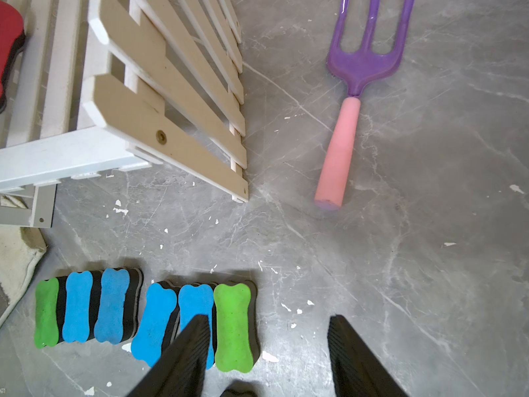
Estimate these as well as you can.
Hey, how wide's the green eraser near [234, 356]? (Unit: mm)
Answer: 35mm
